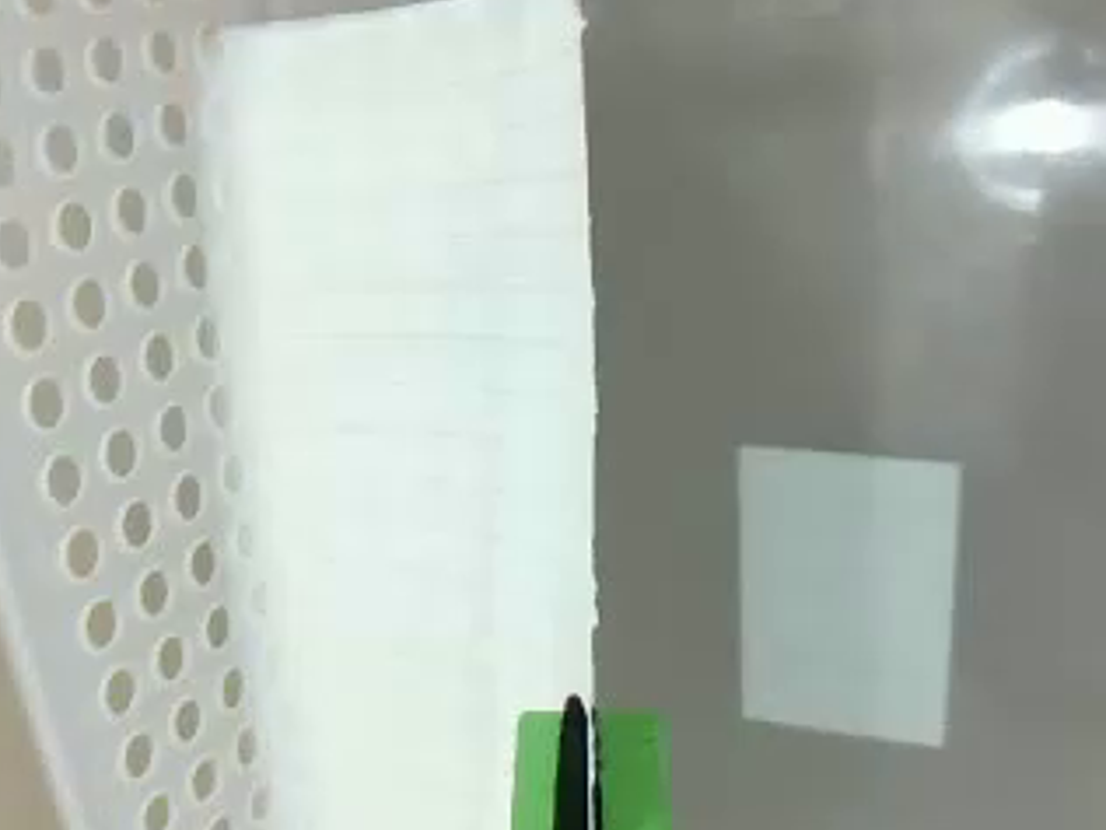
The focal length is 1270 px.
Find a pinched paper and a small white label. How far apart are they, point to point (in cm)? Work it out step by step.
Pinched paper: at (414, 485), depth: about 21.0 cm
Small white label: at (852, 590), depth: about 20.0 cm
Difference in the image plane: about 7.3 cm
Depth difference = 21.0 - 20.0 = 1.0 cm
Straight-line distance = sqrt(difference in the image plane^2 + depth difference^2) = sqrt(7.3^2 + 1.0^2) = 7.4 cm
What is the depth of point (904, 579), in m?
0.20
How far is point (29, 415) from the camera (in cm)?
17.2
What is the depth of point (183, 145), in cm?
19.6
